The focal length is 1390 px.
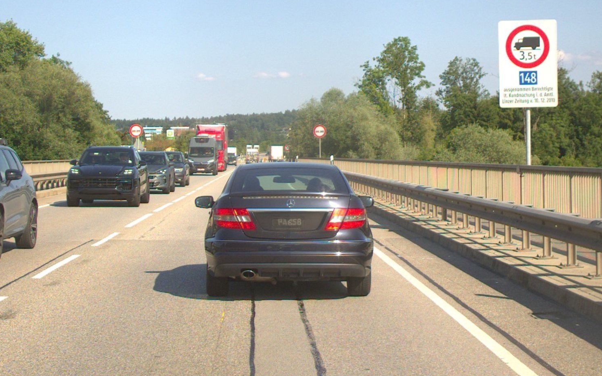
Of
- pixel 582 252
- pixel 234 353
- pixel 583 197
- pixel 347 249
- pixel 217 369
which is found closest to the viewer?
pixel 217 369

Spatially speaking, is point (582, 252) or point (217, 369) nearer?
point (217, 369)

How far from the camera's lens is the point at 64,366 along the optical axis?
9911mm

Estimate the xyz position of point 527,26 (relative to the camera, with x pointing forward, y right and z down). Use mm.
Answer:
(24321, 3936, -2797)

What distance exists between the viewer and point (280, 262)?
510 inches

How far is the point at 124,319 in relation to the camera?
1275 cm

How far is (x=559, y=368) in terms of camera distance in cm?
1004

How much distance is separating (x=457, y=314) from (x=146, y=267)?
628 centimetres

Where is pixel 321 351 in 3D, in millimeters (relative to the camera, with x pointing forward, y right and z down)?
(10952, 159, 1278)

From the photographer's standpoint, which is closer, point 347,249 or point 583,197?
point 347,249

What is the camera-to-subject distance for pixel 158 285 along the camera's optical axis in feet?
52.7

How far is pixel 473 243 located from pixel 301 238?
8693 mm

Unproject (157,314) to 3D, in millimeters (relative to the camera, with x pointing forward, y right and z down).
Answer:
(13260, -1368, 1201)

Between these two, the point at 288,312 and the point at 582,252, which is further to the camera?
the point at 582,252

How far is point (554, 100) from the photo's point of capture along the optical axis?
24289 mm

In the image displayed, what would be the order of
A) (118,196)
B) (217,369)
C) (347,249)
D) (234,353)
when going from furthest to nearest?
1. (118,196)
2. (347,249)
3. (234,353)
4. (217,369)

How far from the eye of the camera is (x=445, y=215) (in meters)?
27.7

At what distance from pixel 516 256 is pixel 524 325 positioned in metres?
5.98

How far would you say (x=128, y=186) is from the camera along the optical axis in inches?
1498

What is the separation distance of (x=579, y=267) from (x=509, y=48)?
28.1ft

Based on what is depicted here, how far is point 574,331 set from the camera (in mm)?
12031

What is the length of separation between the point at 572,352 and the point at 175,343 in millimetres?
3133

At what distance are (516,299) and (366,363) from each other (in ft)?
15.5
